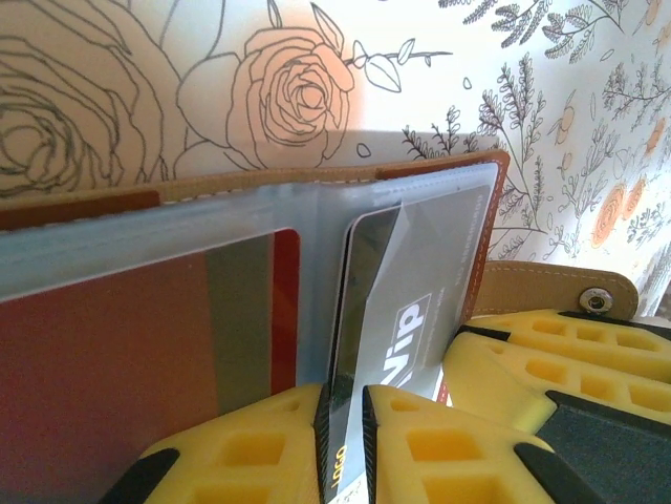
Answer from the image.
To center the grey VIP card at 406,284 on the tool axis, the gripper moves 0.014 meters to the right and 0.023 meters up.
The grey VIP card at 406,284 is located 0.031 meters from the end effector's fingertips.
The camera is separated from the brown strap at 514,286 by 0.142 meters.
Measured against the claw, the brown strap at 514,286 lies right.
